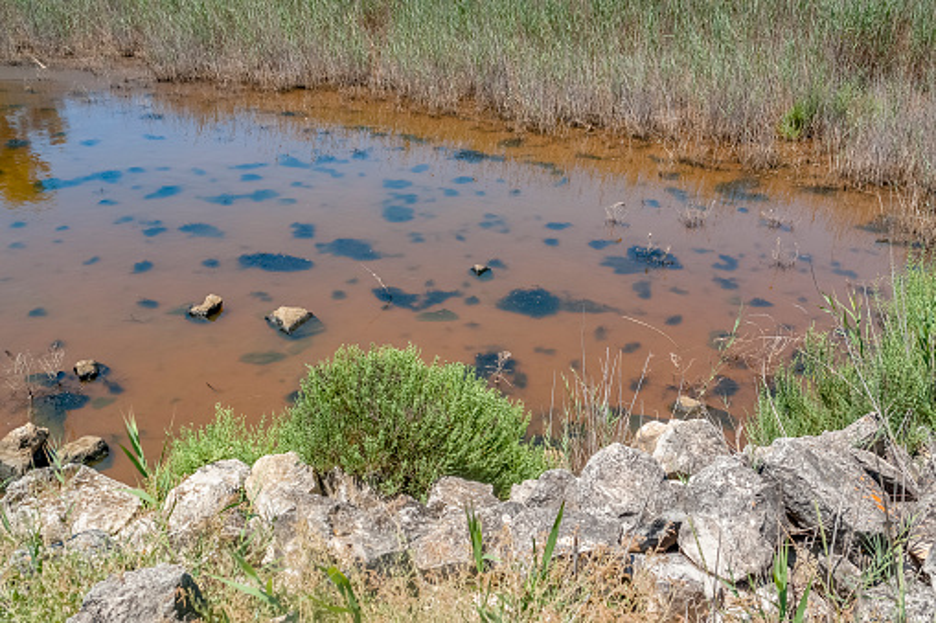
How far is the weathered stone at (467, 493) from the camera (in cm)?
282.2
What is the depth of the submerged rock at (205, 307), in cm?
533.2
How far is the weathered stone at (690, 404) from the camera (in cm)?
446.1
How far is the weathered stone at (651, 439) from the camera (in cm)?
389.3
